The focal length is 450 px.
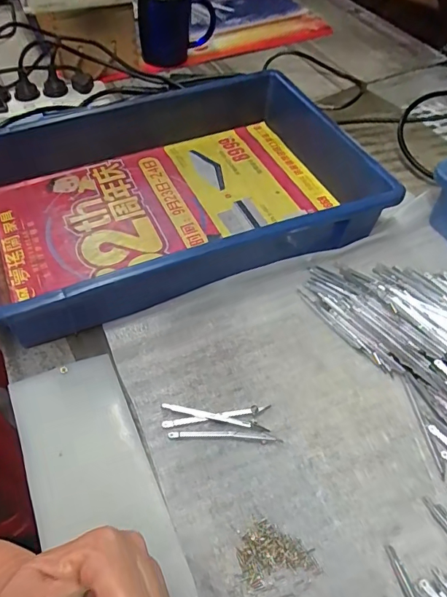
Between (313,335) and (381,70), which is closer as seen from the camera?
(313,335)

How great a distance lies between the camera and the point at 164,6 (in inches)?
26.82

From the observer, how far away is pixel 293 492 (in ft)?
1.158

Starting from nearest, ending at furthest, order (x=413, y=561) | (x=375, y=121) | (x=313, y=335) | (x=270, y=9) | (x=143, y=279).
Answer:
(x=413, y=561) → (x=143, y=279) → (x=313, y=335) → (x=375, y=121) → (x=270, y=9)

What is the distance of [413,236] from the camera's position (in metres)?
0.530

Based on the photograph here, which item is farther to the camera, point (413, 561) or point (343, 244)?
point (343, 244)

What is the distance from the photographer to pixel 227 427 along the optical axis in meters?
0.381

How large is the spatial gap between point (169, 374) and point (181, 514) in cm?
12.3

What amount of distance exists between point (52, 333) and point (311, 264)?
280 mm

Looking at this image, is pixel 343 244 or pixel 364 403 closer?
pixel 364 403

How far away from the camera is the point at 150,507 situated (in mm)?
337

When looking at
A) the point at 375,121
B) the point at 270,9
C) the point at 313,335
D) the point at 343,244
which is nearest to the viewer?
the point at 313,335

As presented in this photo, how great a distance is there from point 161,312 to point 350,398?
0.193 metres

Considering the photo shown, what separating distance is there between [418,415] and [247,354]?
0.516 ft

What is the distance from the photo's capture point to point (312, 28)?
83.7 centimetres

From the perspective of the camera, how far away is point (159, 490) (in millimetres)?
343

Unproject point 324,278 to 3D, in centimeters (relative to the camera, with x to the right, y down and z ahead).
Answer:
(10.6, -2.1, 48.7)

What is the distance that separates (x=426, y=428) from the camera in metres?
0.394

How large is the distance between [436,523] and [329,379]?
0.449 ft

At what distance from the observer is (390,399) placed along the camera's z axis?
40.9 centimetres

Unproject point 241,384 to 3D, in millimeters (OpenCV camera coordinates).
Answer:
(15, 80, 409)

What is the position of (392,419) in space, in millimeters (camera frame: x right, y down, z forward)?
(146, 106, 397)

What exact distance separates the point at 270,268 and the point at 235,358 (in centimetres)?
11.4
